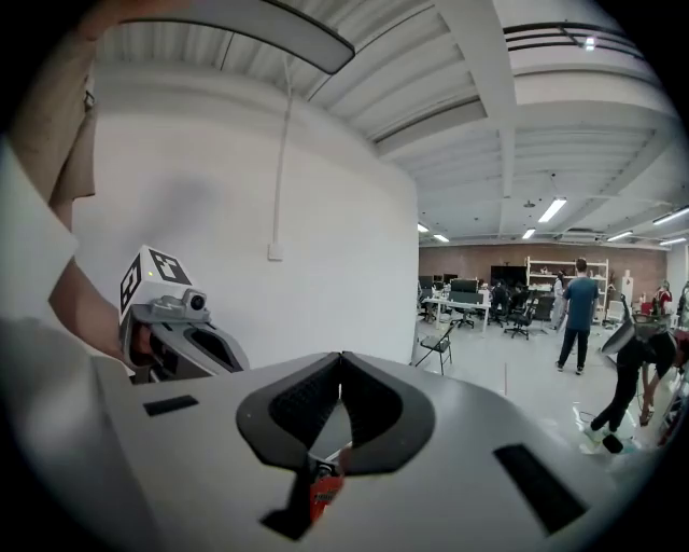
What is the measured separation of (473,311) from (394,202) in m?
4.33

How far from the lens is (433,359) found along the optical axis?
2413 millimetres

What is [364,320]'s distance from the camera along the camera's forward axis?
1.45 metres

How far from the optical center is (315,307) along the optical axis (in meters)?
1.10

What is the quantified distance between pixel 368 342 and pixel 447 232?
468.0 centimetres

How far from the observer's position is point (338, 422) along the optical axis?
3.489 ft

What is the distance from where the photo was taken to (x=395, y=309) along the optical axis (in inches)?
71.58

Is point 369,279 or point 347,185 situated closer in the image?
point 347,185

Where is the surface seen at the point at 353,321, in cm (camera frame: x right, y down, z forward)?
(7.8, 41.8, 135.5)

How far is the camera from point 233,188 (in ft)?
2.34

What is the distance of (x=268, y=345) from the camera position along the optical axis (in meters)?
0.88

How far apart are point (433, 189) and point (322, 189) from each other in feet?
7.39

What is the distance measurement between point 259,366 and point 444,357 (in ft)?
9.60

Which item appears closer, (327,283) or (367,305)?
(327,283)

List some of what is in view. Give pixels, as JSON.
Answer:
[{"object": "red vacuum", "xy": [323, 493]}]

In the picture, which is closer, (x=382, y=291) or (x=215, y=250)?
(x=215, y=250)

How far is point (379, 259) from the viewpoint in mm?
1568

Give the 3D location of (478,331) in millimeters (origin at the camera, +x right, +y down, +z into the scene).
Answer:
(3432, 1499, 3337)
